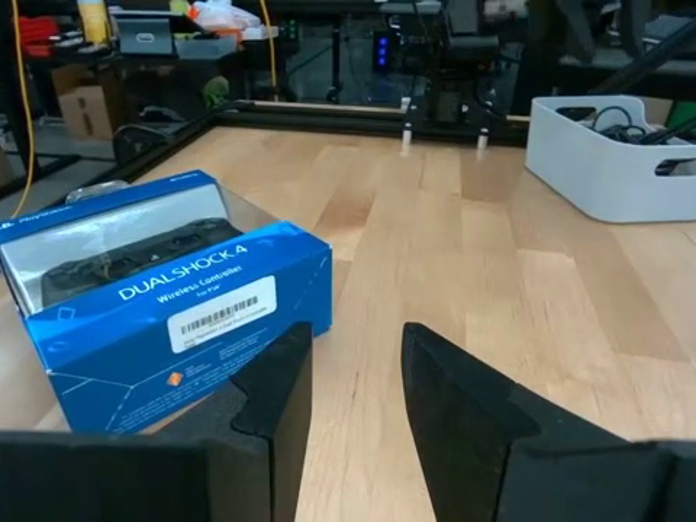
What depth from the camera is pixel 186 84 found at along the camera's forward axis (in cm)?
282.3

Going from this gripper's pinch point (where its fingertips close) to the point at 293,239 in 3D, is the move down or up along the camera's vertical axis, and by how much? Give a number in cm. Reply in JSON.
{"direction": "up", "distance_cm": 3.4}

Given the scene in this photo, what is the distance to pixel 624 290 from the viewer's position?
39.0cm

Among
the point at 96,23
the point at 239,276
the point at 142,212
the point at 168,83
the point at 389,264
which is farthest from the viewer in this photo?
the point at 168,83

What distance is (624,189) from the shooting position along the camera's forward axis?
0.459 m

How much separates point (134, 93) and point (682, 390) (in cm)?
344.6

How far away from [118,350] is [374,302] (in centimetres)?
19.5

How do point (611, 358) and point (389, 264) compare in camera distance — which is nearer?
point (611, 358)

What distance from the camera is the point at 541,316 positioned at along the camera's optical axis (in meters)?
0.356

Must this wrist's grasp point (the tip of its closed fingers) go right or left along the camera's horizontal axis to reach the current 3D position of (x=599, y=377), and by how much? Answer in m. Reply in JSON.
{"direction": "right", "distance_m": 0.155}

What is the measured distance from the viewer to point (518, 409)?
0.068m

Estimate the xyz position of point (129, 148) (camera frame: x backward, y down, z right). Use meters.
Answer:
(-0.620, -0.154, -0.299)

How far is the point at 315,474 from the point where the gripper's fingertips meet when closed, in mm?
154

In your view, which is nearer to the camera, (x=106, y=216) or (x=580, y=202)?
(x=106, y=216)

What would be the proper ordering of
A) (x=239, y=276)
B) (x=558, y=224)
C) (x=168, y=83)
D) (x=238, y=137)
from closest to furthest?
(x=239, y=276)
(x=558, y=224)
(x=238, y=137)
(x=168, y=83)

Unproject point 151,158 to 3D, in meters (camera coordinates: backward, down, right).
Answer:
(-0.591, -0.132, -0.255)

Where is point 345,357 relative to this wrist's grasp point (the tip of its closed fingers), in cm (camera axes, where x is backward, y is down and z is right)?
(-19.9, 4.3, -0.4)

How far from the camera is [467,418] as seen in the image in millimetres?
71

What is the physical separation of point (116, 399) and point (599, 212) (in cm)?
45.8

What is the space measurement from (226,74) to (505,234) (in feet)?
6.886

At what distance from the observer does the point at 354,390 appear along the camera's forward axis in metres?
0.285

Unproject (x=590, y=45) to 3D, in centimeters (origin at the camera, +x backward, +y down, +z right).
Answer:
(-37.2, -16.4, 18.4)

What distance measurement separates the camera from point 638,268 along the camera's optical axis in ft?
1.375

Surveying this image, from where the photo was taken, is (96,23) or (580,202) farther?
(96,23)

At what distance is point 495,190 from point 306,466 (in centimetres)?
41.5

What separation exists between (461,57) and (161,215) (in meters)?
0.472

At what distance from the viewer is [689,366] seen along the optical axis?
317mm
